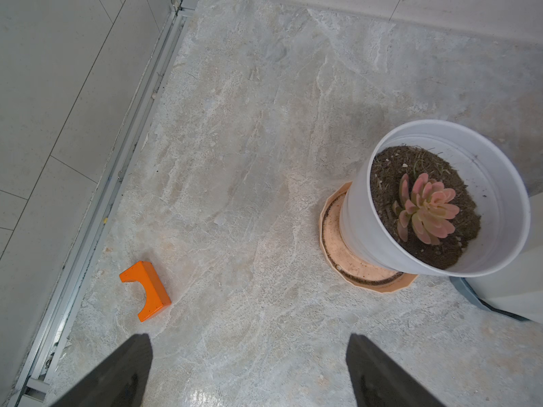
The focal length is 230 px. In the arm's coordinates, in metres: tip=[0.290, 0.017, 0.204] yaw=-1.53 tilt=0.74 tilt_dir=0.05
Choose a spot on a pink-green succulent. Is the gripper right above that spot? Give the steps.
Pink-green succulent: at (426, 208)
Where the gripper would land: (250, 302)
Offset right in the image ≈ 0.161 m
Offset up in the image ≈ 0.084 m
Image right, in the arm's axes = (cos(yaw), sin(yaw)) = (cos(-1.53), sin(-1.53)) = (0.041, -0.999)
Image up, in the arm's axes = (-sin(yaw), cos(yaw)) = (0.999, 0.041)
Move = offset right * image right + offset up * image up = 0.161 * (0.041, -0.999) + 0.084 * (0.999, 0.041) = (0.091, -0.157) m
New position = tip + move = (0.290, 0.017) + (0.091, -0.157) = (0.381, -0.140) m
Distance to move = sqrt(0.091^2 + (-0.157)^2) = 0.181 m
Lined up (within 0.02 m)? 0.181 >= 0.02, so no
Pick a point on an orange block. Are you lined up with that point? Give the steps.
Orange block: at (141, 273)
Where the gripper would land: (250, 302)
Offset right in the image ≈ -0.128 m
Offset up in the image ≈ 0.033 m
Image right, in the arm's axes = (cos(yaw), sin(yaw)) = (cos(-1.53), sin(-1.53)) = (0.041, -0.999)
Image up, in the arm's axes = (-sin(yaw), cos(yaw)) = (0.999, 0.041)
Move = offset right * image right + offset up * image up = -0.128 * (0.041, -0.999) + 0.033 * (0.999, 0.041) = (0.028, 0.129) m
New position = tip + move = (0.290, 0.017) + (0.028, 0.129) = (0.318, 0.146) m
Distance to move = sqrt(0.028^2 + 0.129^2) = 0.132 m
Lined up (within 0.02 m)? 0.132 >= 0.02, so no
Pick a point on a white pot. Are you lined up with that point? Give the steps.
White pot: at (487, 173)
Where the gripper would land: (250, 302)
Offset right in the image ≈ 0.218 m
Offset up in the image ≈ 0.113 m
Image right, in the arm's axes = (cos(yaw), sin(yaw)) = (cos(-1.53), sin(-1.53)) = (0.041, -0.999)
Image up, in the arm's axes = (-sin(yaw), cos(yaw)) = (0.999, 0.041)
Move = offset right * image right + offset up * image up = 0.218 * (0.041, -0.999) + 0.113 * (0.999, 0.041) = (0.122, -0.213) m
New position = tip + move = (0.290, 0.017) + (0.122, -0.213) = (0.412, -0.196) m
Distance to move = sqrt(0.122^2 + (-0.213)^2) = 0.245 m
Lined up (within 0.02 m)? 0.245 >= 0.02, so no
